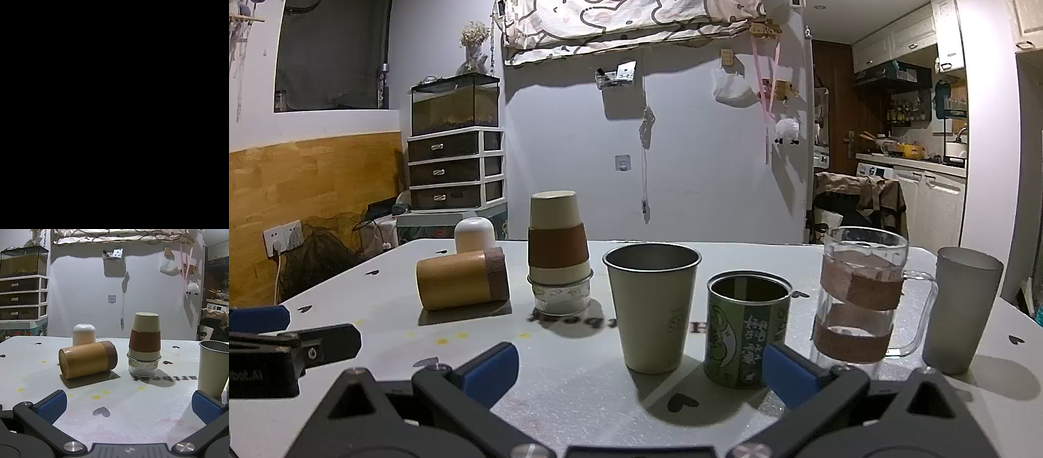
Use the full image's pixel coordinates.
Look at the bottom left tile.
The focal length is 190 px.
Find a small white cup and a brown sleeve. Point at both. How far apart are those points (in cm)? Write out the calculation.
Small white cup: at (84, 334), depth ≈ 44.9 cm
Brown sleeve: at (145, 337), depth ≈ 41.3 cm
Difference across the image ≈ 14.4 cm
Depth difference = 44.9 − 41.3 = 3.6 cm
Total distance = √(difference across the image² + depth difference²) = √(14.4² + 3.6²) = 14.8 cm
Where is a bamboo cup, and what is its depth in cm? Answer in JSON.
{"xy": [88, 363], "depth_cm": 39.1}
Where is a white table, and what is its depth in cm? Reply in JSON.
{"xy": [3, 390], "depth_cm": 31.4}
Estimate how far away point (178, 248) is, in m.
1.175
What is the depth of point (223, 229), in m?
2.016
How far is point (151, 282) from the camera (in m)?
1.253
